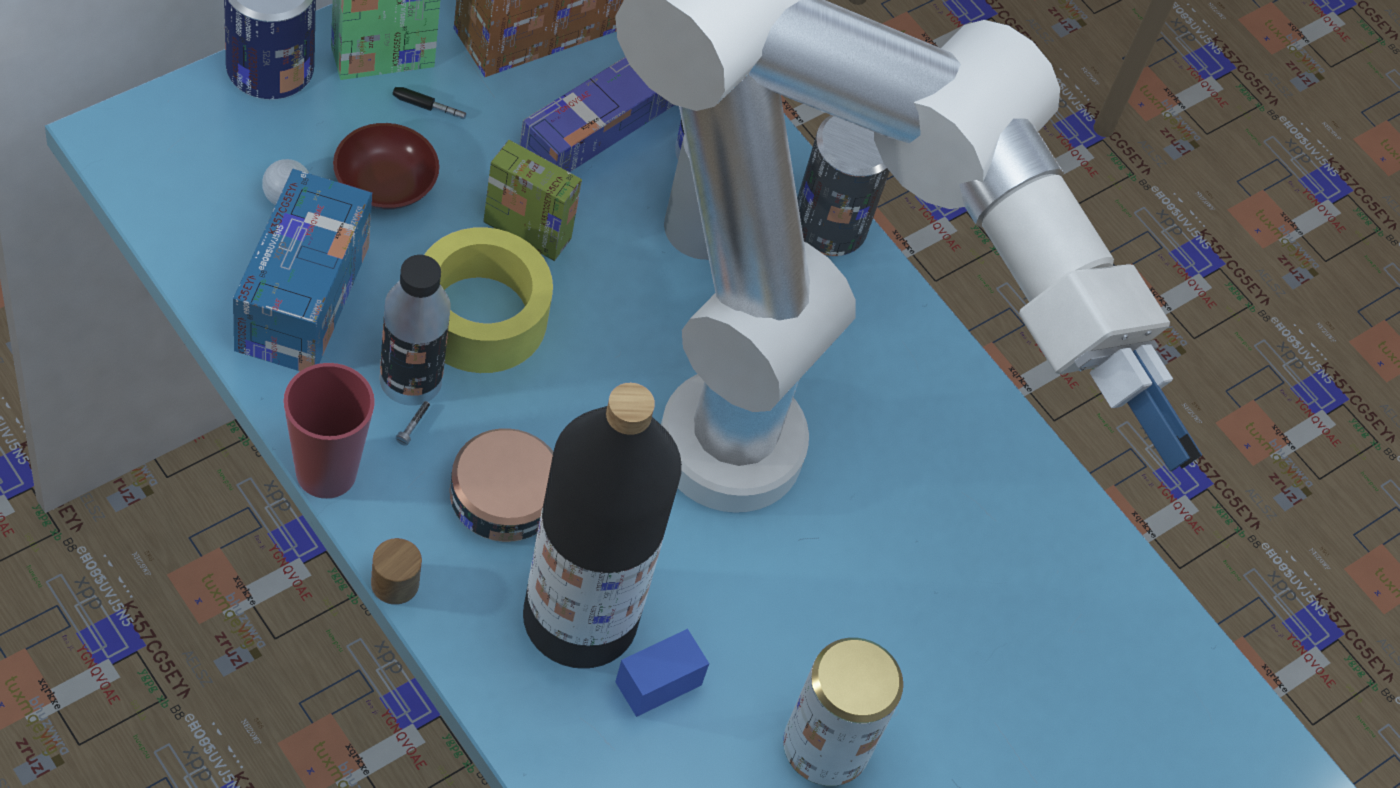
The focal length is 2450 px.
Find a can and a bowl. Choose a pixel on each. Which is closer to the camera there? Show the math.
Can: at (842, 711), depth ≈ 171.3 cm
Bowl: at (387, 164), depth ≈ 204.6 cm
Compare the depths: 171.3 < 204.6
Answer: can
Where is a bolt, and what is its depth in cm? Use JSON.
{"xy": [411, 426], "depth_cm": 191.2}
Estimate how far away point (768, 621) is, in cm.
187.8
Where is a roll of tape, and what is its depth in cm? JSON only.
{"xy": [505, 268], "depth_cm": 198.7}
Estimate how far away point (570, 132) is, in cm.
204.6
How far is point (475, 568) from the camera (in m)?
1.865
